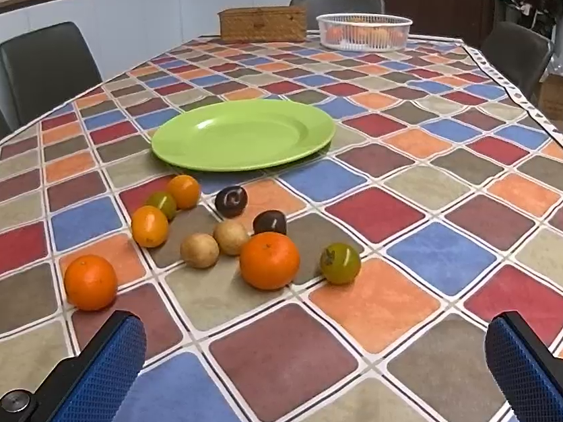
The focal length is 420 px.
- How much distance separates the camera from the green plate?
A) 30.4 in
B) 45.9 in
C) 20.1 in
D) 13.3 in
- C
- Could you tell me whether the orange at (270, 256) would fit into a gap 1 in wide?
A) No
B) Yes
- A
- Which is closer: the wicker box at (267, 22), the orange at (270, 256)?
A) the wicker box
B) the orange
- B
